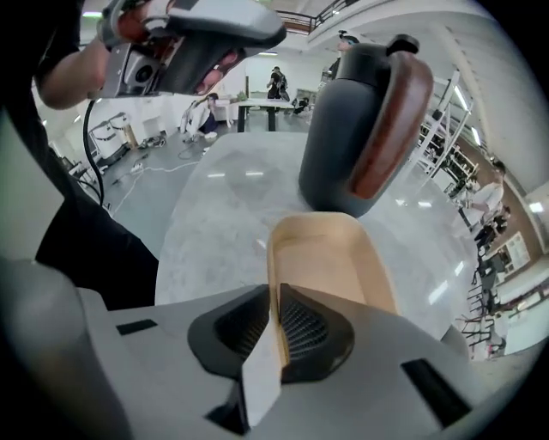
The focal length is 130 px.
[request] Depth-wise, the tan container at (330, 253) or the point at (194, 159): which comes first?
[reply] Should be the tan container at (330, 253).
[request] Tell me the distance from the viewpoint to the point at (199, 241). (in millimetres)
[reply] I'd estimate 158 millimetres.
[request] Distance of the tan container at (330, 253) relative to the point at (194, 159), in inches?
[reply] The distance is about 83.5 inches.
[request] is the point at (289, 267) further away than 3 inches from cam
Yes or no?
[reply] Yes.
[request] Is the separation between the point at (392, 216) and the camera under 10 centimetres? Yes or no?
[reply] No.
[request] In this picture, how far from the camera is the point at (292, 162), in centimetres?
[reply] The point at (292, 162) sits about 28.9 centimetres away.
